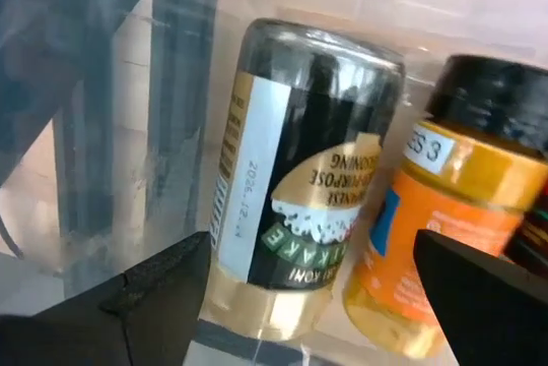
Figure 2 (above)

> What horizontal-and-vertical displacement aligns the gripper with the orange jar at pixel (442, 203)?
45 mm right, then 12 mm up
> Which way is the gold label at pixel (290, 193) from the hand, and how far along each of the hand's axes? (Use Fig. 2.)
8 mm left, then 16 mm up, then 5 mm forward
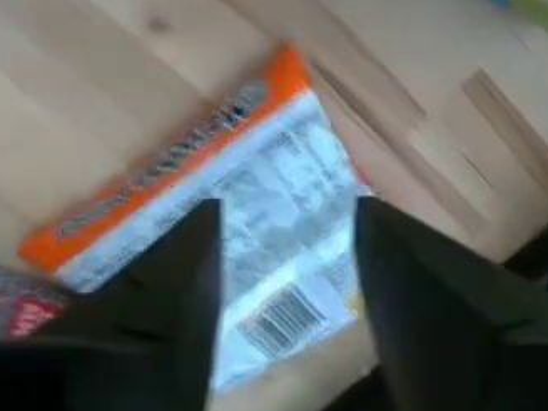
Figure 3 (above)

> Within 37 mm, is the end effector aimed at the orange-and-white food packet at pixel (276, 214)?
no
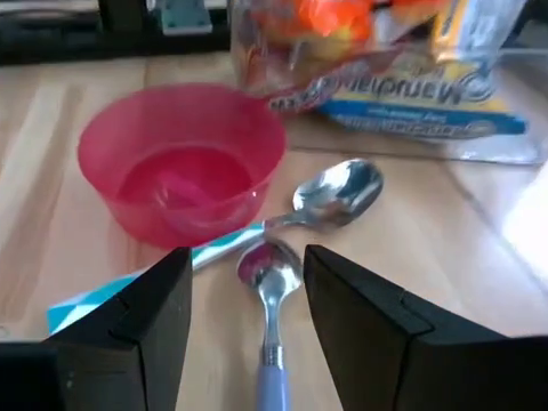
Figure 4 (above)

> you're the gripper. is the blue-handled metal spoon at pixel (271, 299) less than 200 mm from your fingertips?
yes
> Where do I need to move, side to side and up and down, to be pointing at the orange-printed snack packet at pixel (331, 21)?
51 mm right, then 79 mm up
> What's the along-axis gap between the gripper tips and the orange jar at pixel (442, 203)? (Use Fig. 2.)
about 7 mm
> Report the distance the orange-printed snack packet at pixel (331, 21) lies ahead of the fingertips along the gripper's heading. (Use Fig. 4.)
about 138 mm
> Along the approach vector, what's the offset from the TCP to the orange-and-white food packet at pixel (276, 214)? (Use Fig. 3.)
about 98 mm
